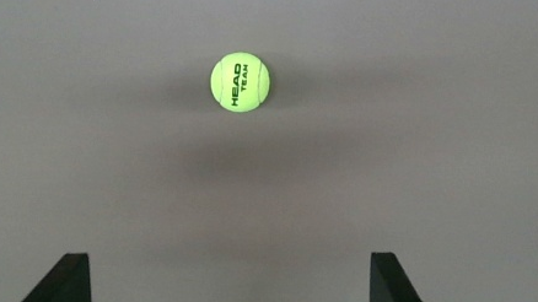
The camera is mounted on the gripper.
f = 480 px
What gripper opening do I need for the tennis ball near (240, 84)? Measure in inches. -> Probably around 2.6 inches.
